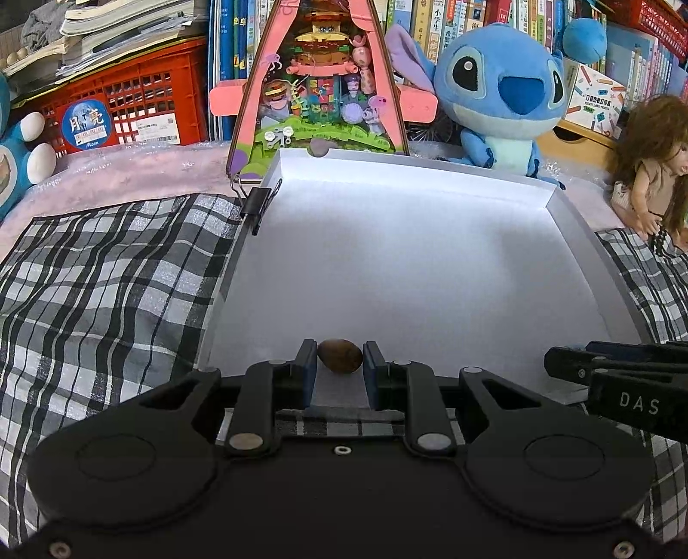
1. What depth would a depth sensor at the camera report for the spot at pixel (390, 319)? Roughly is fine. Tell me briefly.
From the viewpoint of this photo, the spot at pixel (390, 319) is 0.19 m away.
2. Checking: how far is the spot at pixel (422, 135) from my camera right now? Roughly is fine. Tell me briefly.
From the viewpoint of this photo, the spot at pixel (422, 135) is 0.38 m away.
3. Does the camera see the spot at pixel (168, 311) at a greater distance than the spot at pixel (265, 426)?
Yes.
